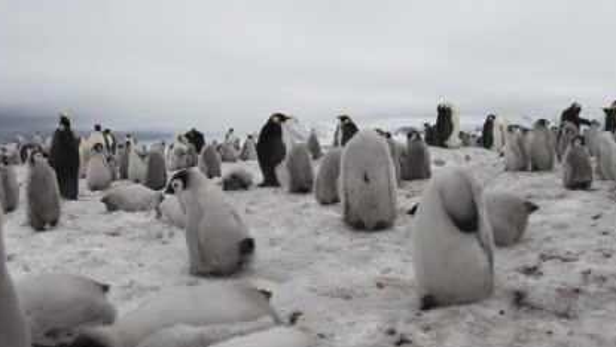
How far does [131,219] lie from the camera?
7919 millimetres

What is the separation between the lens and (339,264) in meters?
5.10

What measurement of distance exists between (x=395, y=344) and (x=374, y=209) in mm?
3266

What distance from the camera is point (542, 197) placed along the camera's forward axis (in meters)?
8.01

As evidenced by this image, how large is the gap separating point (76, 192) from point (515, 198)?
333 inches

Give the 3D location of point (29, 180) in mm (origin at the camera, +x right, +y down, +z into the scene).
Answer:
(-3800, 97, 7415)

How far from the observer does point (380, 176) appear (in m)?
6.33

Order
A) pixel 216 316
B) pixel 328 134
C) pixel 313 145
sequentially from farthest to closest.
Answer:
pixel 328 134
pixel 313 145
pixel 216 316

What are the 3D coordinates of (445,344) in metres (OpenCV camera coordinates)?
(0.80, 0.99, 3.15)

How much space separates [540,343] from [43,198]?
643cm

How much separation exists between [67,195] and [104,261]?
5.85 meters

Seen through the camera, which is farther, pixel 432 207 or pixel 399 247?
pixel 399 247

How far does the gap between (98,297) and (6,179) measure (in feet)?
22.8

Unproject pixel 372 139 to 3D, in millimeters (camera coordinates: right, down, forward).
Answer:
(768, -407, 6339)

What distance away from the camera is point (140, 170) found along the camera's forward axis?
1383cm

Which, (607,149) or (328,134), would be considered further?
(328,134)

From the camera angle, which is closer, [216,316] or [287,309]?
[216,316]

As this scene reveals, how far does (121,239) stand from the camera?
6.52m

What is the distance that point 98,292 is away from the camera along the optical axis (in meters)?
3.55

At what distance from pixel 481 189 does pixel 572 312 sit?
0.99m

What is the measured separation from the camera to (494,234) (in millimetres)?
5361

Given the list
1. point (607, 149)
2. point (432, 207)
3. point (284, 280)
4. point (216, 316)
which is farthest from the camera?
point (607, 149)

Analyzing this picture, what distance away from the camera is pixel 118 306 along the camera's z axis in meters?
4.15
